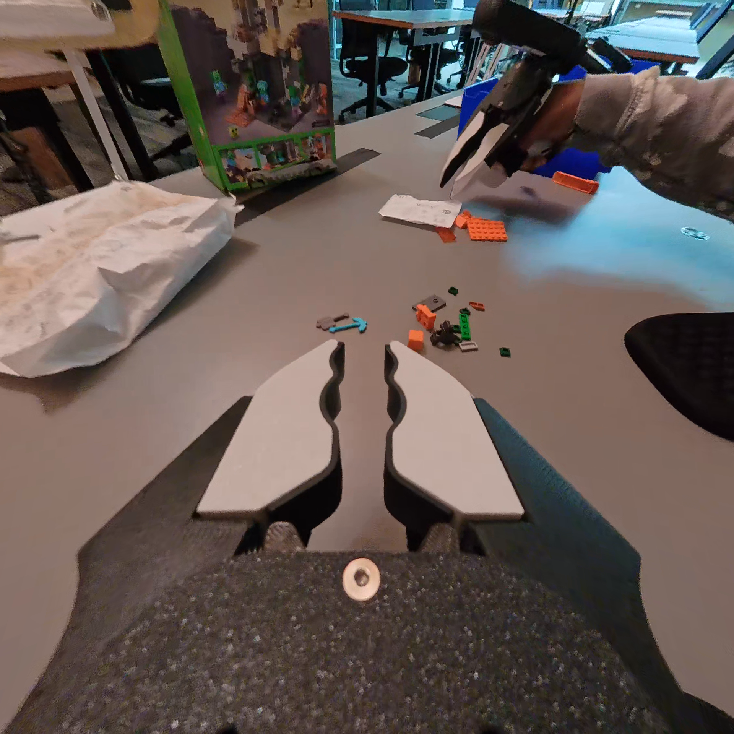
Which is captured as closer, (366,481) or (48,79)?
(366,481)

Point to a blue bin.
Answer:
(568, 159)

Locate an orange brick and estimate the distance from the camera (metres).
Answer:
[575, 182], 0.515 metres

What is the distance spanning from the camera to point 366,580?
0.169 feet

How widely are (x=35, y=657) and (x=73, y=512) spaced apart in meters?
0.063

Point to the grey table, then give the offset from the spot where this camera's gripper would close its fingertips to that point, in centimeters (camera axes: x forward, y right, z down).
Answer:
(278, 278), offset (17.9, -9.2, -8.4)

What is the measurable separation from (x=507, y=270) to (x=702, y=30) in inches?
158.11

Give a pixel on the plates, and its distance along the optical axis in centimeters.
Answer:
(486, 230), 39.6 centimeters

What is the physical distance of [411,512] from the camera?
7.1 cm

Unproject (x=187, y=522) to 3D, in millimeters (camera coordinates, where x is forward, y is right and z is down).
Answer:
(60, -35, 31)

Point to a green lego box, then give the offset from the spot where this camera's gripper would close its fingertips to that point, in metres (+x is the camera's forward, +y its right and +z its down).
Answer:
(258,91), offset (0.246, -0.136, -0.339)

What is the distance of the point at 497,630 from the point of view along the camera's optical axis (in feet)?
0.144

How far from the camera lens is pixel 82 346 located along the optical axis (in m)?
0.225

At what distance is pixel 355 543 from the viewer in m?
0.172

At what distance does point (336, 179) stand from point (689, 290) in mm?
490

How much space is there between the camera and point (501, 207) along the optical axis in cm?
46.0

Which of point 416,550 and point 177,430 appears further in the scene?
point 177,430

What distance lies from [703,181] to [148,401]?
22.69 inches

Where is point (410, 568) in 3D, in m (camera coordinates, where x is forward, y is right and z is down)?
(0.051, 0.007, 0.033)

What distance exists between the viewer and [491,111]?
37.8 centimetres

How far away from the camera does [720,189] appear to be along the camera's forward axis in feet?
1.075

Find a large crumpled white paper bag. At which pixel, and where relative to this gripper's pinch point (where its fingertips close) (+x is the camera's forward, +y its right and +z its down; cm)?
(99, 258), offset (10.2, -21.2, -7.7)

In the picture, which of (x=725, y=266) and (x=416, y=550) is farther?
(x=725, y=266)
